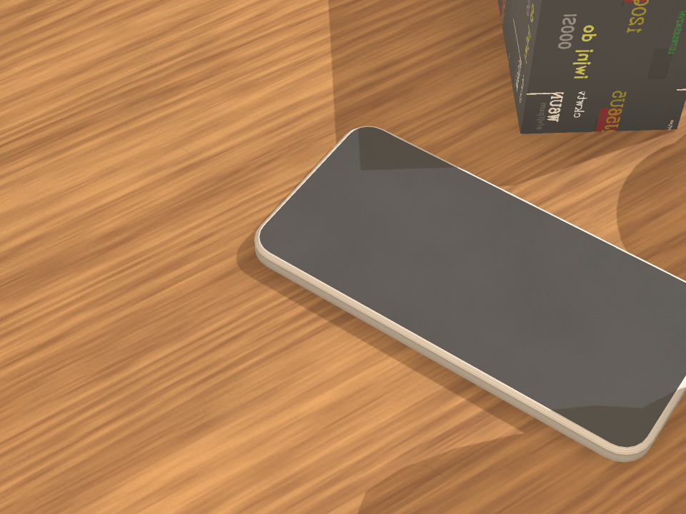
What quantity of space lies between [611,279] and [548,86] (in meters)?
0.082

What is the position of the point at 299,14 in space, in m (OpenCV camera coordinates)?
(-0.019, -0.104, 0.576)

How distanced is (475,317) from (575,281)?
0.040m

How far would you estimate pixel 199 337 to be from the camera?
0.474 meters

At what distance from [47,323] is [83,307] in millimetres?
14

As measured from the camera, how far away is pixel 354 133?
20.59 inches

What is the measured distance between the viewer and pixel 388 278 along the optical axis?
48.0 centimetres

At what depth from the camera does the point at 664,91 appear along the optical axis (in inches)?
20.38

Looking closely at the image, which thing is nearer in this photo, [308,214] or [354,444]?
[354,444]

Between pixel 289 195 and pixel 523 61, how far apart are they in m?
0.106

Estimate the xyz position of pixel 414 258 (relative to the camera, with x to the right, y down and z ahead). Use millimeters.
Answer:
(26, 0, 486)

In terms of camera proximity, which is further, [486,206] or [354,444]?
[486,206]

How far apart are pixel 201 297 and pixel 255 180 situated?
0.190 ft

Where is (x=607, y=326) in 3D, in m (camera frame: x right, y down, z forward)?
(0.092, 0.024, 0.468)

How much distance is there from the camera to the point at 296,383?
463 mm

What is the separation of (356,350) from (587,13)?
0.482 ft

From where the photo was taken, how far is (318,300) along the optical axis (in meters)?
0.484

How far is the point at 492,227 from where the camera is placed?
0.495 meters

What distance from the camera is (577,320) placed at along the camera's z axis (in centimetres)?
46.9

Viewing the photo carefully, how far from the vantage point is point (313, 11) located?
0.577 meters
